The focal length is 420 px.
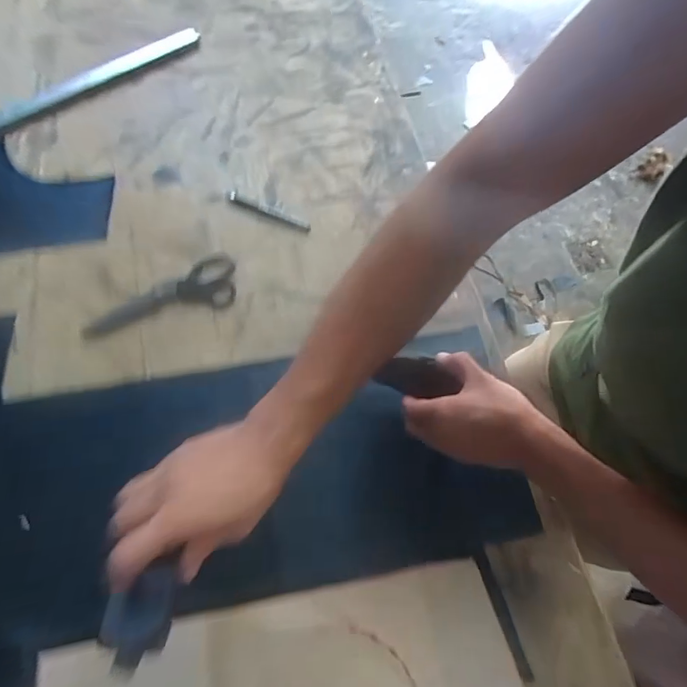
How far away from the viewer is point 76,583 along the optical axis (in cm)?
51.3

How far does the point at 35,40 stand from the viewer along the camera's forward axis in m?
0.74

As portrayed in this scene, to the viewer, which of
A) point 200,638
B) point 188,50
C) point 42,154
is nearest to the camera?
point 200,638

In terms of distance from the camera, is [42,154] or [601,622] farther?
[42,154]

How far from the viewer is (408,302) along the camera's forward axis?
31.4cm

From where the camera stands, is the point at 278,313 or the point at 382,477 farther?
the point at 278,313

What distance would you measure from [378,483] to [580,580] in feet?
0.76

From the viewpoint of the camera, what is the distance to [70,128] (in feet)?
2.12

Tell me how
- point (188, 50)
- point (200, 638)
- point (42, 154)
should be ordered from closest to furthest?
1. point (200, 638)
2. point (42, 154)
3. point (188, 50)

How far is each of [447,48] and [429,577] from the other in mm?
2479

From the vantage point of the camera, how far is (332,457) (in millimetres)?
489

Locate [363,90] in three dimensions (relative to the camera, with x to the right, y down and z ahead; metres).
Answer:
(0.034, -0.417, 0.683)

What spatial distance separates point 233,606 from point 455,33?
259.8 cm

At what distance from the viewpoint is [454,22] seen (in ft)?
6.88

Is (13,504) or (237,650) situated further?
(13,504)

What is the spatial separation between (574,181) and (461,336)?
0.30 m

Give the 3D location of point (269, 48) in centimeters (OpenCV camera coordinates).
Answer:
(-12.8, -51.3, 72.2)

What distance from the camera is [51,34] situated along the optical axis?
29.21 inches

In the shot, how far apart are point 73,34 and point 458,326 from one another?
2.789 ft

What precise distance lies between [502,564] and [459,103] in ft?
6.90

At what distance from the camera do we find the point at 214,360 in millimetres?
510

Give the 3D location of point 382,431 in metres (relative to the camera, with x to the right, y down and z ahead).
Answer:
(0.048, 0.107, 0.506)

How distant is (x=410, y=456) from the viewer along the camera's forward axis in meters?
0.49
